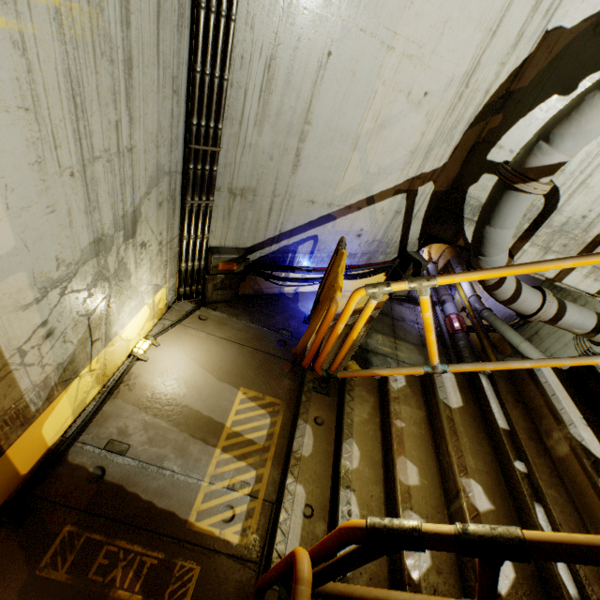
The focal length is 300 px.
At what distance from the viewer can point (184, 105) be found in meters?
2.63

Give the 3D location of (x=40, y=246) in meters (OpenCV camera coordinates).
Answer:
(-1.46, -0.30, 1.69)

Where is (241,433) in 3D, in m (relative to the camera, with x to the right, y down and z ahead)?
(-0.58, 1.33, 2.98)

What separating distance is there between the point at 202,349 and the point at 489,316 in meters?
14.0

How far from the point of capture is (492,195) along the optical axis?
3980mm

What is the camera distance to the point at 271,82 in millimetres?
2838

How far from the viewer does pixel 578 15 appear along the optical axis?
3.54m

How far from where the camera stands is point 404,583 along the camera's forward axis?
1873mm

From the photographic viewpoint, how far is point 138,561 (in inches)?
82.8

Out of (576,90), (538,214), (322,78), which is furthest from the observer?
(538,214)

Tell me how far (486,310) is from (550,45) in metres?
12.3

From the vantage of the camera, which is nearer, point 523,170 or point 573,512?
point 573,512

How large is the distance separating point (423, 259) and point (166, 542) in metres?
5.26

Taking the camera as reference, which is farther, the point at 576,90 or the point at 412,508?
the point at 576,90

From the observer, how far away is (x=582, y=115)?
124 inches

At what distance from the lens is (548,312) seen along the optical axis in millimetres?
5227

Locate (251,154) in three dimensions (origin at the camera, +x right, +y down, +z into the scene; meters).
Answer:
(-0.52, -1.56, 3.22)

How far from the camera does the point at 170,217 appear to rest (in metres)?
3.10

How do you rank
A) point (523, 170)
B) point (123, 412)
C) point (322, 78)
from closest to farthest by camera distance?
point (123, 412), point (322, 78), point (523, 170)

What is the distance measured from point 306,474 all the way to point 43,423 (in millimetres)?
2104

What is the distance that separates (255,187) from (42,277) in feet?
7.57

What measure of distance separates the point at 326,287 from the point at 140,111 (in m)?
2.35

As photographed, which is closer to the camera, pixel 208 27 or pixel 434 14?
pixel 208 27
